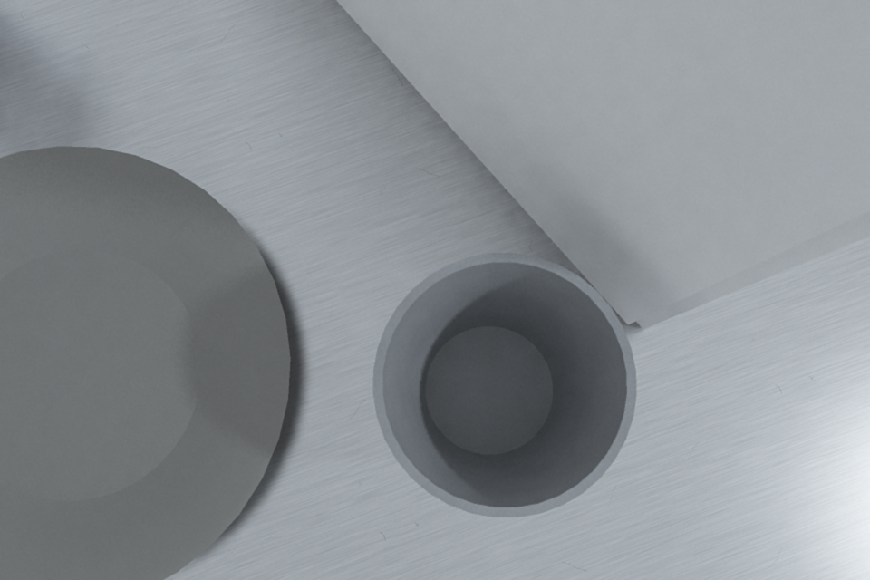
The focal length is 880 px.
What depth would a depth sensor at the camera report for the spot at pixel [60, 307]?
0.357 meters
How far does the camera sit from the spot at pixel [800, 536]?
0.348 meters
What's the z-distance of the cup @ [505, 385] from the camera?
0.352 meters
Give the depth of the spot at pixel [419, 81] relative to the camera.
0.360 meters
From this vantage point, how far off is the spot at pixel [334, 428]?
0.354 meters
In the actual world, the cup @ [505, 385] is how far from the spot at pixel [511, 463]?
0.036 meters
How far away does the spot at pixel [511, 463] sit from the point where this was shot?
0.327 meters
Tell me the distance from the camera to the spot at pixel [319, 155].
0.370 meters
